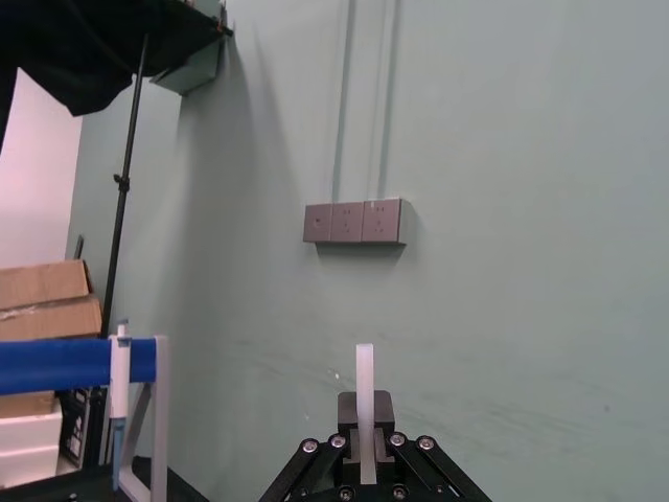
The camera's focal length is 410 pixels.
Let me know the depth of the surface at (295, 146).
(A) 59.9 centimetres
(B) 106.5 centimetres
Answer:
B
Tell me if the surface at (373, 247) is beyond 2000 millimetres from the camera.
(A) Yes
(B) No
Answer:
B
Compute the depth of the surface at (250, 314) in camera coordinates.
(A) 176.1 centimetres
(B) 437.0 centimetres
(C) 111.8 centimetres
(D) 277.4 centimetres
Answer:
C
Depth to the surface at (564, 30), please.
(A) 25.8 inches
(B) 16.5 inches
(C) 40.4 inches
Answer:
A
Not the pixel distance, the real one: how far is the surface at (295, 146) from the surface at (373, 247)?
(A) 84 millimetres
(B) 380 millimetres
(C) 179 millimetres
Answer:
B
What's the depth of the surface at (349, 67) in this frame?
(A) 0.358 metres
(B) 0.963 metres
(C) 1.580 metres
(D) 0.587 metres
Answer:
B
